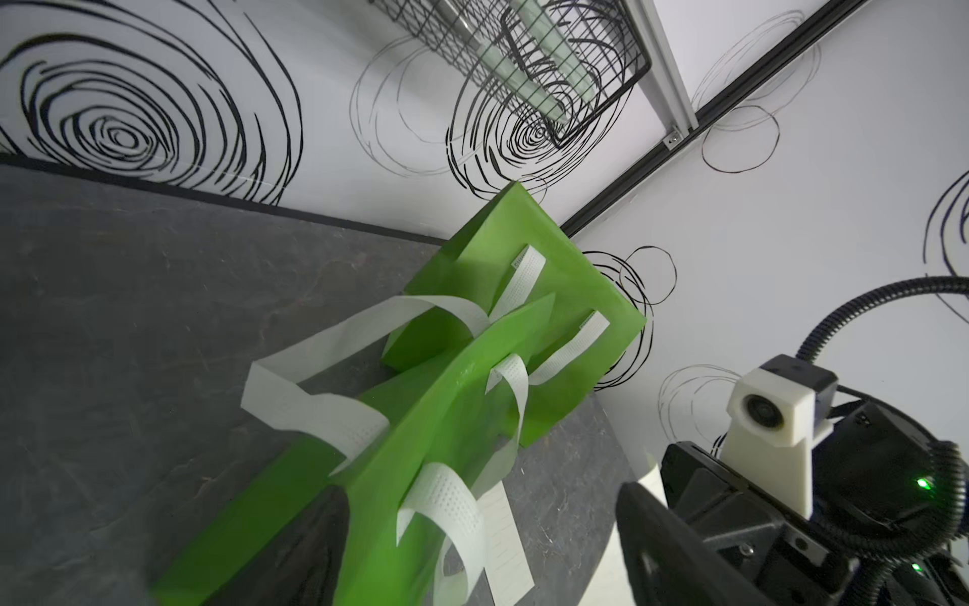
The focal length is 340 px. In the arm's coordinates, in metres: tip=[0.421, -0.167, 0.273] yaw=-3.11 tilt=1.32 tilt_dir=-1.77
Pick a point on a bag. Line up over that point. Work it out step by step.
Bag: at (469, 268)
Spot straight below the gripper: (367, 540)
Offset right in the image ~ 0.080 m
Offset up in the image ~ 0.253 m
Image right, in the arm's axes = (cos(yaw), sin(yaw)) = (cos(-3.11), sin(-3.11)) = (-1.000, -0.032)
Image up, in the arm's axes = (-sin(yaw), cos(yaw)) = (0.032, -1.000)
Move = offset right * image right + offset up * image up = 0.080 * (-1.000, -0.032) + 0.253 * (0.032, -1.000) = (-0.072, -0.256) m
Target = tip + move = (0.421, -0.167) + (-0.072, -0.256) = (0.349, -0.423) m
Length of the move = sqrt((-0.072)**2 + (-0.256)**2) = 0.266 m
Lined up before moving (within 0.02 m)? 0.266 >= 0.02, so no
